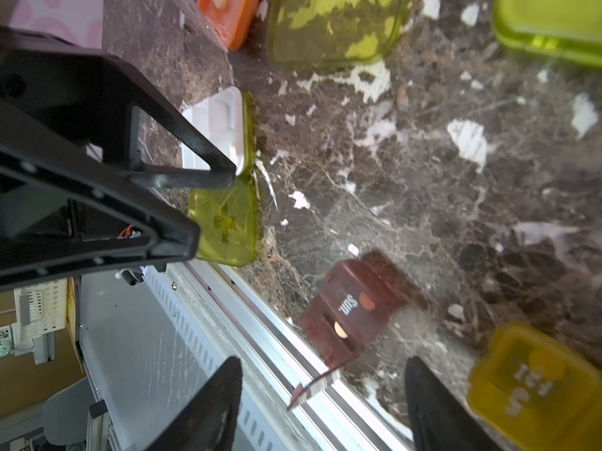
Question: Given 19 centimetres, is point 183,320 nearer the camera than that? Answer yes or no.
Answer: no

